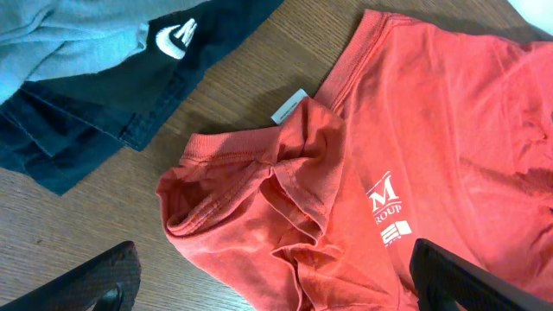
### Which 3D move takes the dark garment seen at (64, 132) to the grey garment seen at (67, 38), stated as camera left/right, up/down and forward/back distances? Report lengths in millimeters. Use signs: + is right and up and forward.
34, 35, -42

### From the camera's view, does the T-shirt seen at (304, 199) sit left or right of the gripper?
right

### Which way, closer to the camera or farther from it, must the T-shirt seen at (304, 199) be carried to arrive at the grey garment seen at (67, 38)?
closer

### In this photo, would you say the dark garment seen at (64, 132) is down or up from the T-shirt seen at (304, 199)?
up

